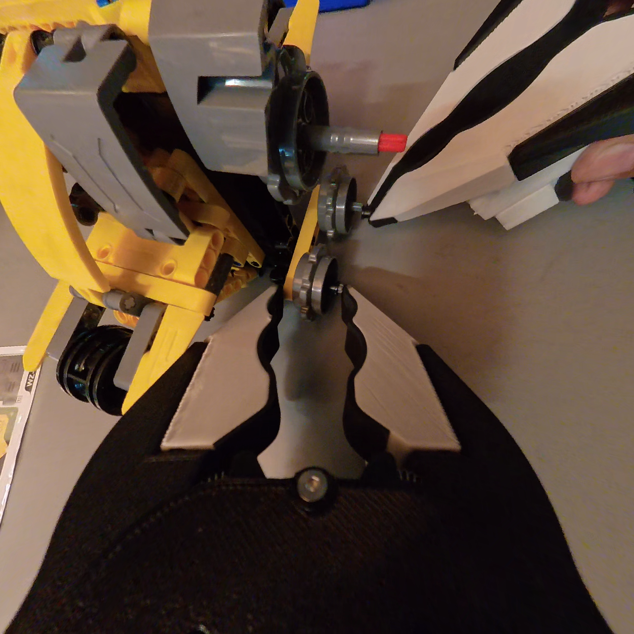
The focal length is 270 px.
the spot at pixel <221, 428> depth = 2.6 inches
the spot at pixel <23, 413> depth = 6.9 inches
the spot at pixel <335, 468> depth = 5.3 inches
